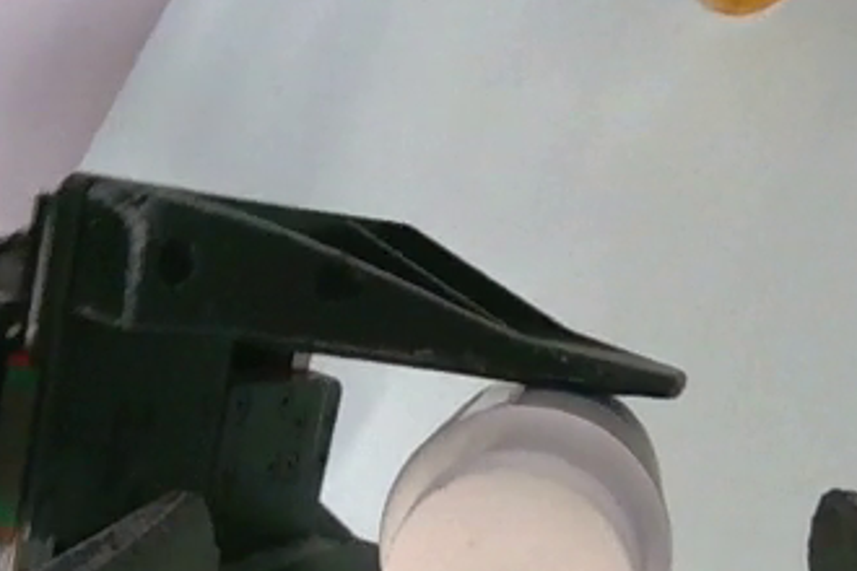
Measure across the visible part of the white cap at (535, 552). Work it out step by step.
Physical size ≈ 4.4 cm
Edges: (380, 552), (668, 552)
Size in pixels = 668 - 380 = 288 px
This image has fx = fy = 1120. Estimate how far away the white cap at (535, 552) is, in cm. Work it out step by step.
Distance from the camera = focal length * physical size / size in pixels = 1120 * 4.4 / 288 = 17.1 cm
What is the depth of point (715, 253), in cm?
44.7
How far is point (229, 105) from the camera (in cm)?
62.8
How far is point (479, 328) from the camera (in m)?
0.21
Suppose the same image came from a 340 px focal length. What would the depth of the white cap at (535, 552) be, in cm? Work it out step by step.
Distance from the camera = focal length * physical size / size in pixels = 340 * 4.4 / 288 = 5.2 cm
